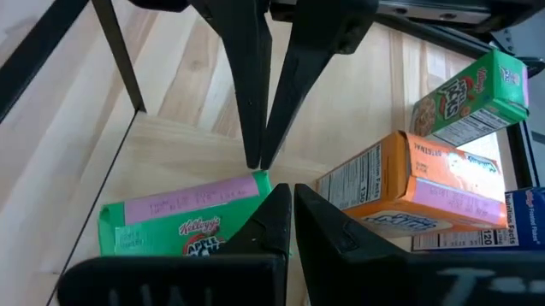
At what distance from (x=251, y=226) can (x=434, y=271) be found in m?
0.045

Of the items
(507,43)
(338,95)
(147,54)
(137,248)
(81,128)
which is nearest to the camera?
(137,248)

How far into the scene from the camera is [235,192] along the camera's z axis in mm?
121

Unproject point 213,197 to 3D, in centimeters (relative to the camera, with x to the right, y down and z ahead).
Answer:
(-2.5, 1.9, 11.8)

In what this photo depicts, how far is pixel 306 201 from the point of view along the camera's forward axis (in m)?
0.087

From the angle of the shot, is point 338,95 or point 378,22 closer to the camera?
point 338,95

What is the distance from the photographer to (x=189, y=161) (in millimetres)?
241

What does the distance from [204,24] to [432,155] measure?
31.5 centimetres

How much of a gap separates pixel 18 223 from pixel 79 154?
0.240 feet

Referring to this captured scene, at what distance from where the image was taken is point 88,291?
0.035 metres

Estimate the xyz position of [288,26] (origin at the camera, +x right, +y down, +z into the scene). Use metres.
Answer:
(0.023, -0.179, 0.391)

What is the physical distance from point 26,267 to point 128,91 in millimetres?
168

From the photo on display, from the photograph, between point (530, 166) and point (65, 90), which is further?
point (530, 166)

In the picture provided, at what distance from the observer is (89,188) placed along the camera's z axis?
255 millimetres

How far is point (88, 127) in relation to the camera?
273mm

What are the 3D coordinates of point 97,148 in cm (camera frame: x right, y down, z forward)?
(-17.2, -0.5, 26.9)

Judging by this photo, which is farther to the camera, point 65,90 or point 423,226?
point 65,90

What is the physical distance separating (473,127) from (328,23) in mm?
283

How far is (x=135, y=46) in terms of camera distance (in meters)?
0.318

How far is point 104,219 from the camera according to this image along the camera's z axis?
105mm

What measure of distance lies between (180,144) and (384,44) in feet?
1.159

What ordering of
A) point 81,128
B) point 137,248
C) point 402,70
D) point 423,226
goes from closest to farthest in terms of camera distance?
point 137,248 → point 423,226 → point 81,128 → point 402,70

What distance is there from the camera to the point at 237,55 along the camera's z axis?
11.6 centimetres
